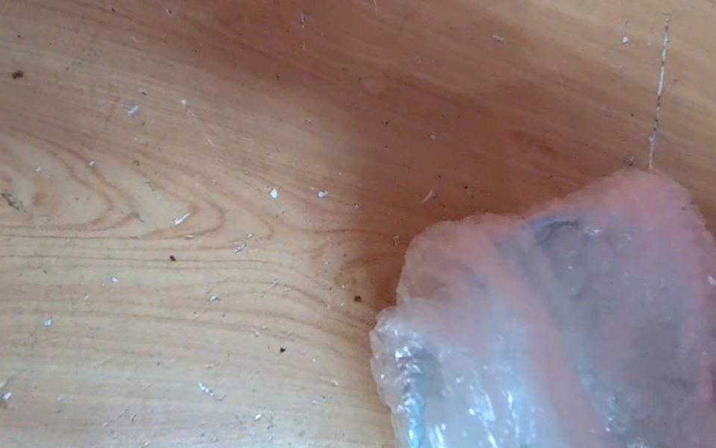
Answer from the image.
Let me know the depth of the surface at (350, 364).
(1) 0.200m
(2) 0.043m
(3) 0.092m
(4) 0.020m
(1) 0.200m
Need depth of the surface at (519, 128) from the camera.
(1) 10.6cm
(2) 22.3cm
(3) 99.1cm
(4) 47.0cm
(2) 22.3cm
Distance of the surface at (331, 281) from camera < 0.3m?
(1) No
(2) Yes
(2) Yes
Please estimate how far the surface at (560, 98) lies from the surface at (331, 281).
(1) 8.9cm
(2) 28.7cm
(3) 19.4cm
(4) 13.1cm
(4) 13.1cm
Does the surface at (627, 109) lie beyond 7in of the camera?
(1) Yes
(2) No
(1) Yes
